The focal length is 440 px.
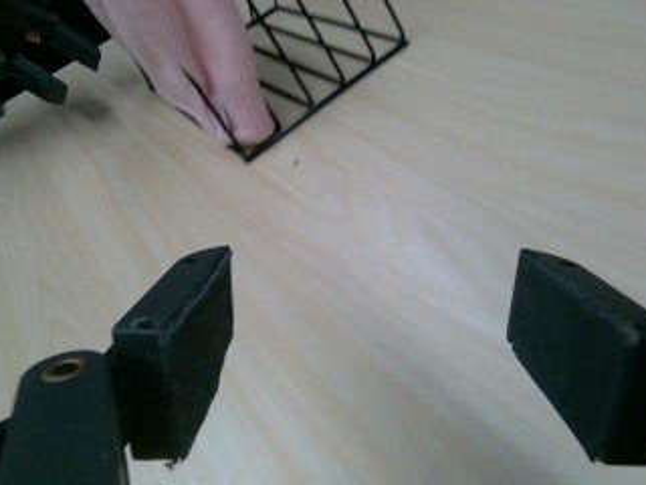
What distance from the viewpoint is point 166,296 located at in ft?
0.253

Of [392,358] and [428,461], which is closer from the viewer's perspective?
[428,461]

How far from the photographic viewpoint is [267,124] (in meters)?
0.307

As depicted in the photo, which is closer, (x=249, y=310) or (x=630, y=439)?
(x=630, y=439)

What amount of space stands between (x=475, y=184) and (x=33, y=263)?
29.6 cm

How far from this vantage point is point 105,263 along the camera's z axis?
28.4cm

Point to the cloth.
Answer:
[192, 61]

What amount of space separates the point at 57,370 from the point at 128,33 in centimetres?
29.2

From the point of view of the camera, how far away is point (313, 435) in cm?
18.1

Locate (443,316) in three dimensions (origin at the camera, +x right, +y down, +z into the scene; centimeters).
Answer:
(5.4, 3.3, 19.6)

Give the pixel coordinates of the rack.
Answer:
[326,51]

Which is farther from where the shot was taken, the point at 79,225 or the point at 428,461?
the point at 79,225

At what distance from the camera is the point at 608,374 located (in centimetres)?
6.9

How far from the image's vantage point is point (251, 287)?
238 mm

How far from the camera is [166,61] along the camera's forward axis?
0.297 metres

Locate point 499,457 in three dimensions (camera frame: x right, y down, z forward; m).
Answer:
(0.064, 0.077, 0.156)

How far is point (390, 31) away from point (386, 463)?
32.7 centimetres

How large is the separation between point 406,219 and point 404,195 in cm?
1.8

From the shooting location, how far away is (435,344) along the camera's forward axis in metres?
0.189
